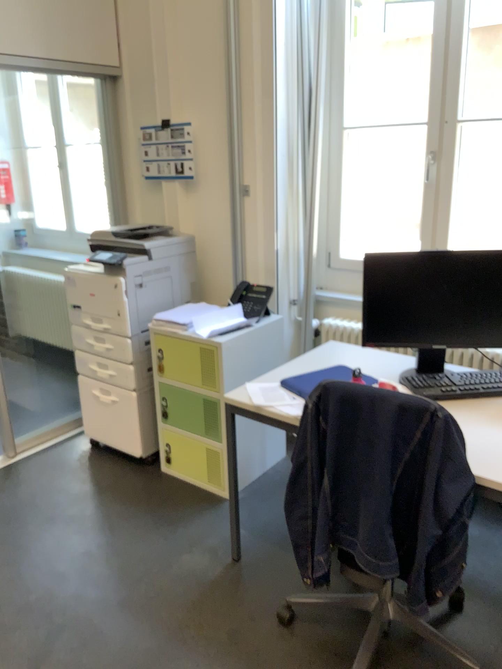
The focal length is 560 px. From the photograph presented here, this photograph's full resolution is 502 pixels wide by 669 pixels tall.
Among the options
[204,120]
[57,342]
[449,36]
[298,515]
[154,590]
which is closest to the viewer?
[298,515]

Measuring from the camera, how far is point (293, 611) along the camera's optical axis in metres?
2.01

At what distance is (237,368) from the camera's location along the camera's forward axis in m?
2.58

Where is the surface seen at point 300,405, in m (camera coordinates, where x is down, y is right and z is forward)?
(0.28, 0.18, 2.00)

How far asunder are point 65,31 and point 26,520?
2487 millimetres

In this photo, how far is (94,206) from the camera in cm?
461

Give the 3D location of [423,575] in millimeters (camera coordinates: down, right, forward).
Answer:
(687, 481, 1559)

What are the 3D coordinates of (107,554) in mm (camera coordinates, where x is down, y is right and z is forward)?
(951, -598, 2357)

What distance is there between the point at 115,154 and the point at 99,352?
1.35 m

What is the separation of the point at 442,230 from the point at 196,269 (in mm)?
1334

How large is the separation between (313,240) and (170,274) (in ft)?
2.79

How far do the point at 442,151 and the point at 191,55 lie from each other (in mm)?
1389

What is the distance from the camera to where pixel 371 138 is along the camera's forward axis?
3.08m

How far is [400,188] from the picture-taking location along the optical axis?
2.96 metres

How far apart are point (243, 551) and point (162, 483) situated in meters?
0.66

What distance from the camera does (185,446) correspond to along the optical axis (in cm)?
284

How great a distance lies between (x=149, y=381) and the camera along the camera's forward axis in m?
2.95

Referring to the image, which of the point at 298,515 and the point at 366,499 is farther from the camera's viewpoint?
the point at 298,515

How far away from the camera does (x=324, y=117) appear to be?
3.06m

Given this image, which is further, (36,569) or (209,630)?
(36,569)

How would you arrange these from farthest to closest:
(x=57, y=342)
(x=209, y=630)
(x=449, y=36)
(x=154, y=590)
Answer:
(x=57, y=342) > (x=449, y=36) > (x=154, y=590) > (x=209, y=630)

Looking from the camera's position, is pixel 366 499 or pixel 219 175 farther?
pixel 219 175

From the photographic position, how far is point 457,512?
4.96 feet
